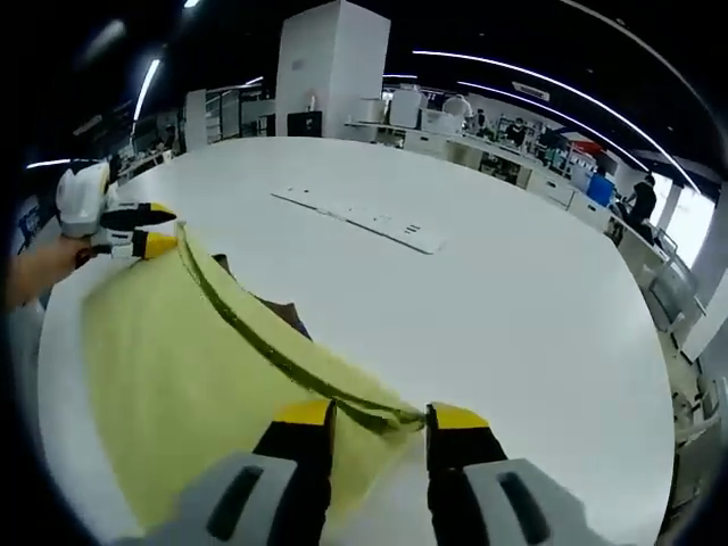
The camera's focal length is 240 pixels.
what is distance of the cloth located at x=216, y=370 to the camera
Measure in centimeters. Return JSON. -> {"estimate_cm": 12.5}
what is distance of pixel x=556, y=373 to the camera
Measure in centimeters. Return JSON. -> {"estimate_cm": 15.1}
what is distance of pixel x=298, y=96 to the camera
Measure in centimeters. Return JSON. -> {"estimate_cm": 214.9}
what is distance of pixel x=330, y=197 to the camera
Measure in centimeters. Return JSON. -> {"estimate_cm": 35.0}
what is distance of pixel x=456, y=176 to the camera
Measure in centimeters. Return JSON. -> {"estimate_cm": 52.2}
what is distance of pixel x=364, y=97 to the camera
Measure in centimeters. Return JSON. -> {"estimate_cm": 242.7}
